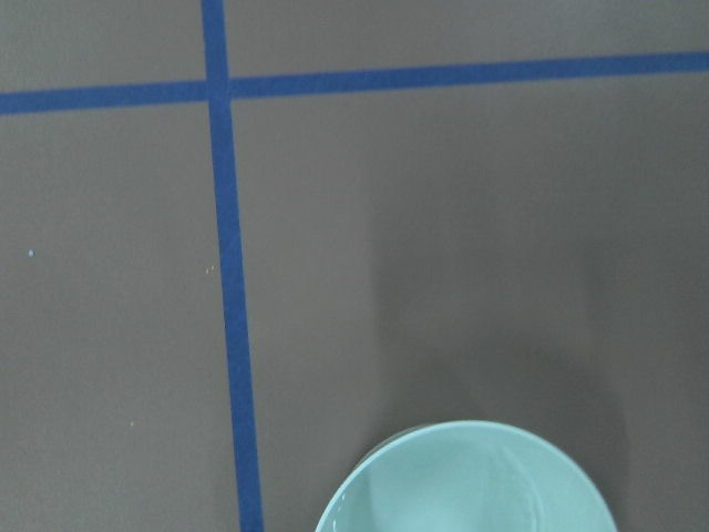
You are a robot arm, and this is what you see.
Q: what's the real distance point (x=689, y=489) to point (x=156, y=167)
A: 0.291 meters
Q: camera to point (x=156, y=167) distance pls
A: 0.233 meters
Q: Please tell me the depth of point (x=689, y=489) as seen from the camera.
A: 0.242 meters
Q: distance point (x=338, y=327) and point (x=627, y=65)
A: 0.190 meters
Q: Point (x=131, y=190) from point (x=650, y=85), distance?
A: 0.253 meters
